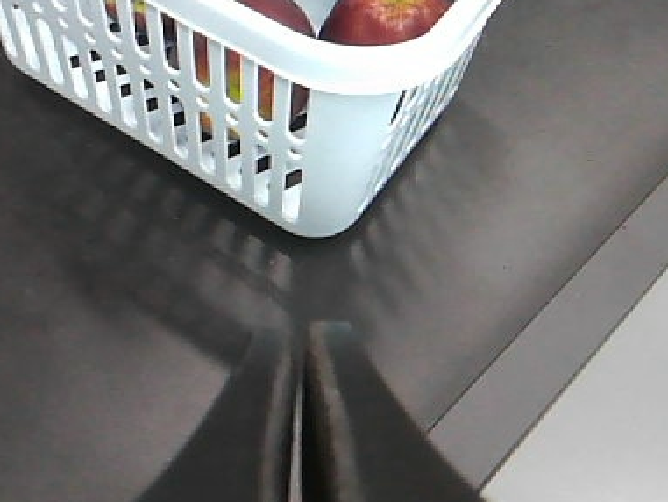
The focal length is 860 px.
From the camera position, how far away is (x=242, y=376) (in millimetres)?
101

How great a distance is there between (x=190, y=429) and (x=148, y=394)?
0.024m

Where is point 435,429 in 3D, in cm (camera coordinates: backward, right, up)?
(-32.6, 3.7, -6.5)

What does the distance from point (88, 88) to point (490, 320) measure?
0.735ft

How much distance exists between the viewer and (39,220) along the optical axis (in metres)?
0.417

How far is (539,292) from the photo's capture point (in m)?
0.428

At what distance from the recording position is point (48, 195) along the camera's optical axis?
1.398ft

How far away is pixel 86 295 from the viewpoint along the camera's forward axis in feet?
1.306

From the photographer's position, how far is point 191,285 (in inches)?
16.05

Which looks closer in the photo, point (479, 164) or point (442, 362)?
point (442, 362)

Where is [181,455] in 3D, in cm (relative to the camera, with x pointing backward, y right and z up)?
(-8.5, -1.5, -1.9)

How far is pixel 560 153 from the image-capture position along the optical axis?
0.479m

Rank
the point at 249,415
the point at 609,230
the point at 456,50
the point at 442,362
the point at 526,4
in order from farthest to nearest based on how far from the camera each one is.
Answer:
the point at 526,4 → the point at 609,230 → the point at 442,362 → the point at 456,50 → the point at 249,415

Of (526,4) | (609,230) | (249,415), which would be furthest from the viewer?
(526,4)

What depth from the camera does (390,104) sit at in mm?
342

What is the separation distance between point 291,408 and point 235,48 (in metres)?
0.229

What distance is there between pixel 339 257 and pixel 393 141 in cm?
6.6

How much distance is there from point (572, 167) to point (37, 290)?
283 millimetres

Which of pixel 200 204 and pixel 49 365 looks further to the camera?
pixel 200 204

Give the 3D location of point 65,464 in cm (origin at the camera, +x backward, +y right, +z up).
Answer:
(-35.5, -10.7, -8.5)

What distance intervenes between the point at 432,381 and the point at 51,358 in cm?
16.7

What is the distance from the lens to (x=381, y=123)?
354mm

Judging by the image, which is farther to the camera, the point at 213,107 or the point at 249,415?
the point at 213,107
